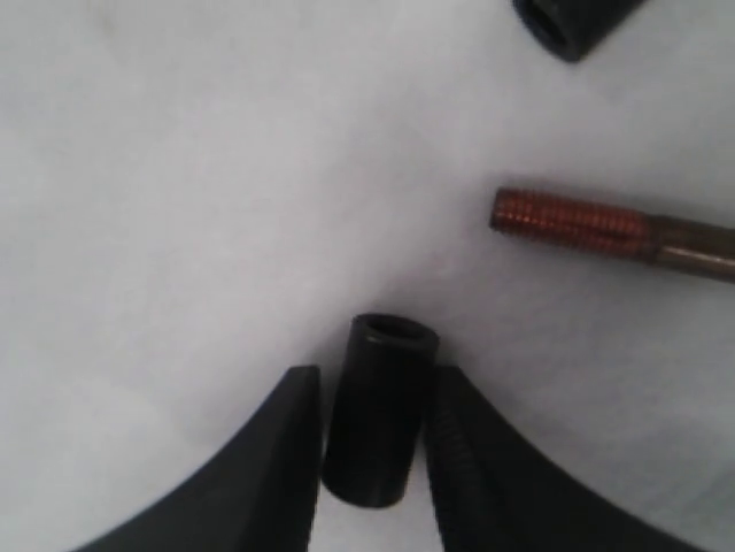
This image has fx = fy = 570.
Report the depth value at the black sleeve at column 381, row 436. Give it in inches.
4.2
What's the distance to point column 253, row 407 from the camera position? Give it in inches.
5.0
How far does point column 409, row 349 lie from the point of view of this shot? Give it in inches.
4.1
What's the distance to point column 0, row 130 from the camera position? Give it in inches.
4.7
Report the depth value at point column 95, row 17. Give it in inches.
4.5
Let me know the depth of point column 531, row 306. Give it in inches.
4.6
At what distance from the camera does point column 25, row 290 appear? Give it in inches.
4.9
